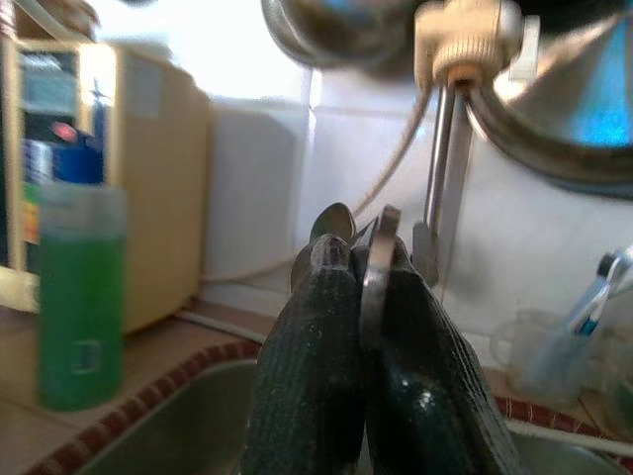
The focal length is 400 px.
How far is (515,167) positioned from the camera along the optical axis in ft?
1.408

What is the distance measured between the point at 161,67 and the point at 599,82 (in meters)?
0.390

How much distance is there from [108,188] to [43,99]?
0.151 meters

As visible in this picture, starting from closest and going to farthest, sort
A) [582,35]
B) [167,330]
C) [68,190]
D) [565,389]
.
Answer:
[68,190], [582,35], [565,389], [167,330]

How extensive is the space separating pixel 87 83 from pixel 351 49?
24.1 centimetres

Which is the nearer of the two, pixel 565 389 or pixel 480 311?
pixel 565 389

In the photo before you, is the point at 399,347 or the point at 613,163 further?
the point at 613,163

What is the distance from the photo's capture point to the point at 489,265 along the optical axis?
0.450 metres

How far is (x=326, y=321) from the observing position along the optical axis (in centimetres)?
6.3

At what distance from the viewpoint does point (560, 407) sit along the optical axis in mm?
386

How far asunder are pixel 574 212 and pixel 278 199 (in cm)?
33.5

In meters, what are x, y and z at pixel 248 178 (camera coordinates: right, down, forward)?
(-0.087, -0.070, 0.521)

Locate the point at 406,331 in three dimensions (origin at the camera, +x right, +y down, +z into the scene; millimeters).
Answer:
(14, 16, 63)

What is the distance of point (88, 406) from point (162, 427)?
0.061 meters

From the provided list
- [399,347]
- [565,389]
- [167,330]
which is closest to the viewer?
[399,347]

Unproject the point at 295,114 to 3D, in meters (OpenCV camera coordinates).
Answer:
(-0.025, -0.146, 0.496)

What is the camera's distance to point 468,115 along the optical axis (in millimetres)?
432

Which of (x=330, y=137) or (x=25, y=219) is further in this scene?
(x=330, y=137)

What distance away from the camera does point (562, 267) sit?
429mm

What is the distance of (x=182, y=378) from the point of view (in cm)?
37.1

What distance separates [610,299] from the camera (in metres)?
0.359

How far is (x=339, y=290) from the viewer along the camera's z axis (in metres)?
0.069

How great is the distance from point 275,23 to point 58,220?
0.307 m
